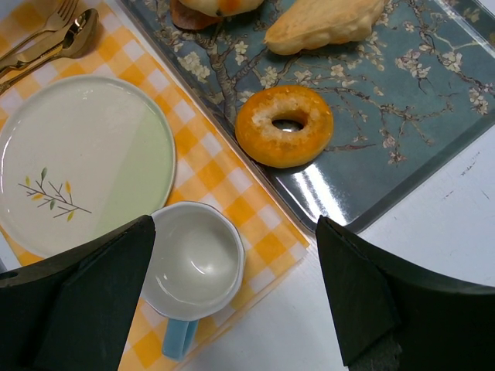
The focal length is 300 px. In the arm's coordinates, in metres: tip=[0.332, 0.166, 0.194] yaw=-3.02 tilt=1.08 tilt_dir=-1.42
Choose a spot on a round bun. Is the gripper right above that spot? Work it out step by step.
Round bun: at (274, 147)
Spot straight below the gripper: (248, 237)
Gap right in the image ~ 0.025 m
Gap up in the image ~ 0.085 m
Image right, in the arm's axes = (cos(yaw), sin(yaw)) = (cos(-3.02), sin(-3.02)) = (-0.993, -0.121)
Image up, in the arm's axes = (-sin(yaw), cos(yaw)) = (0.121, -0.993)
Move = gap right * image right + gap up * image up = 0.025 * (-0.993, -0.121) + 0.085 * (0.121, -0.993) = (-0.015, -0.087) m
New position = tip + move = (0.332, 0.166) + (-0.015, -0.087) = (0.317, 0.079) m
Length of the move = sqrt((-0.015)**2 + (-0.087)**2) = 0.088 m
Lined up (within 0.02 m)? 0.088 >= 0.02, so no
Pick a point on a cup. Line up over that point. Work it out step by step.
Cup: at (193, 278)
Spot straight below the gripper: (248, 237)
Gap right in the image ~ -0.045 m
Gap up in the image ~ -0.037 m
Image right, in the arm's axes = (cos(yaw), sin(yaw)) = (cos(-3.02), sin(-3.02)) = (-0.993, -0.121)
Image up, in the arm's axes = (-sin(yaw), cos(yaw)) = (0.121, -0.993)
Move = gap right * image right + gap up * image up = -0.045 * (-0.993, -0.121) + (-0.037) * (0.121, -0.993) = (0.040, 0.042) m
New position = tip + move = (0.332, 0.166) + (0.040, 0.042) = (0.372, 0.208) m
Length of the move = sqrt(0.040**2 + 0.042**2) = 0.058 m
Already lined up (within 0.02 m)? 0.058 >= 0.02, so no
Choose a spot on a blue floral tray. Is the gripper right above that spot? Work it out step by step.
Blue floral tray: at (407, 92)
Spot straight below the gripper: (248, 237)
Gap right in the image ~ 0.176 m
Gap up in the image ~ 0.160 m
Image right, in the arm's axes = (cos(yaw), sin(yaw)) = (cos(-3.02), sin(-3.02)) = (-0.993, -0.121)
Image up, in the arm's axes = (-sin(yaw), cos(yaw)) = (0.121, -0.993)
Move = gap right * image right + gap up * image up = 0.176 * (-0.993, -0.121) + 0.160 * (0.121, -0.993) = (-0.155, -0.180) m
New position = tip + move = (0.332, 0.166) + (-0.155, -0.180) = (0.177, -0.014) m
Length of the move = sqrt((-0.155)**2 + (-0.180)**2) = 0.238 m
Lined up (within 0.02 m)? 0.238 >= 0.02, so no
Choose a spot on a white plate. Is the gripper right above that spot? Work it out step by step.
White plate: at (88, 164)
Spot straight below the gripper: (248, 237)
Gap right in the image ~ -0.179 m
Gap up in the image ~ 0.079 m
Image right, in the arm's axes = (cos(yaw), sin(yaw)) = (cos(-3.02), sin(-3.02)) = (-0.993, -0.121)
Image up, in the arm's axes = (-sin(yaw), cos(yaw)) = (0.121, -0.993)
Move = gap right * image right + gap up * image up = -0.179 * (-0.993, -0.121) + 0.079 * (0.121, -0.993) = (0.187, -0.057) m
New position = tip + move = (0.332, 0.166) + (0.187, -0.057) = (0.519, 0.109) m
Length of the move = sqrt(0.187**2 + (-0.057)**2) = 0.195 m
Lined up (within 0.02 m)? 0.195 >= 0.02, so no
